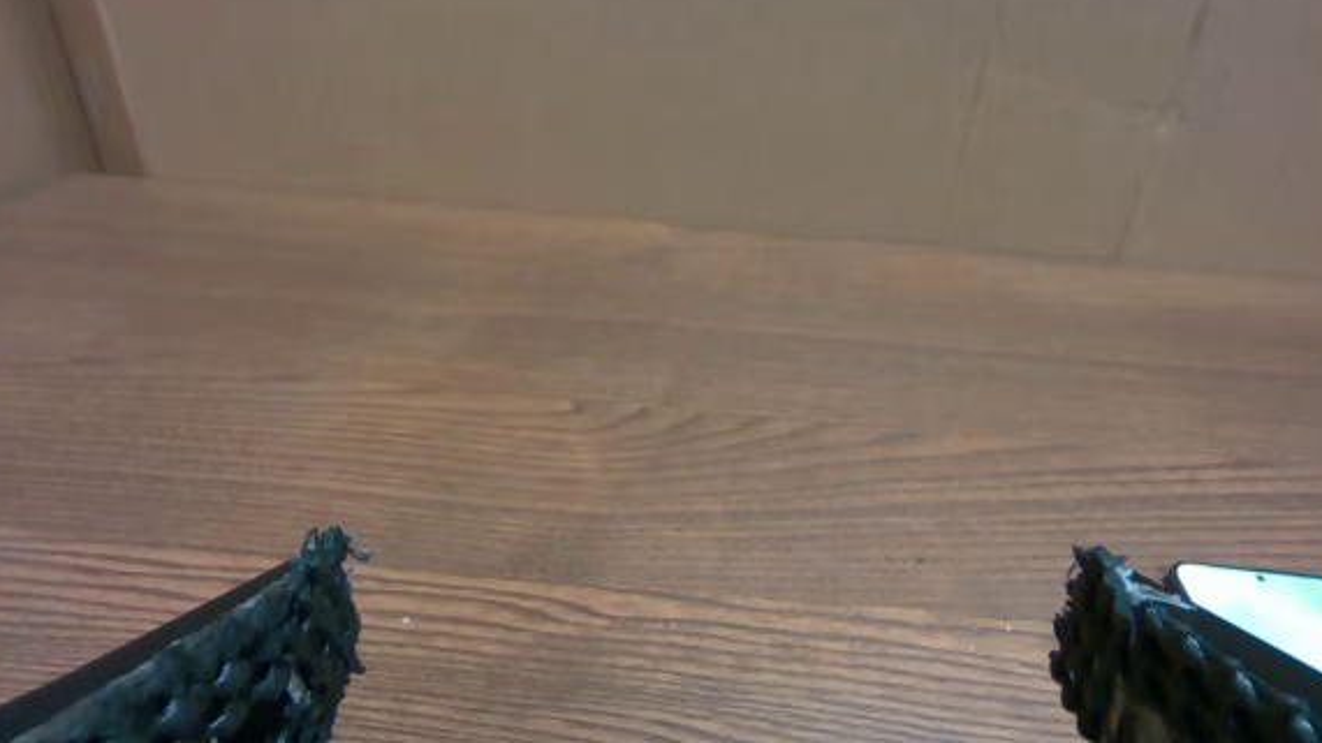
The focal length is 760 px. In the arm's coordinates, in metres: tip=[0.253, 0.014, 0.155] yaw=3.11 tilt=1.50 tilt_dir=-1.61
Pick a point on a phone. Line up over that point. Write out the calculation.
Phone: at (1297, 612)
Spot straight below the gripper: below the picture
Gap right in the picture ≈ 0.250 m
Gap up in the picture ≈ 0.139 m
Picture right, in the arm's axes = (cos(yaw), sin(yaw)) = (cos(3.11), sin(3.11)) = (-1.000, 0.032)
Picture up, in the arm's axes = (-sin(yaw), cos(yaw)) = (-0.032, -1.000)
Move = gap right · picture right + gap up · picture up = 0.250 · (-1.000, 0.032) + 0.139 · (-0.032, -1.000) = (-0.254, -0.131) m
New position = tip + move = (0.253, 0.014) + (-0.254, -0.131) = (-0.001, -0.117) m
Length of the move = √((-0.254)² + (-0.131)²) = 0.286 m
Already lined up (within 0.02 m)? 0.286 ≥ 0.02, so no
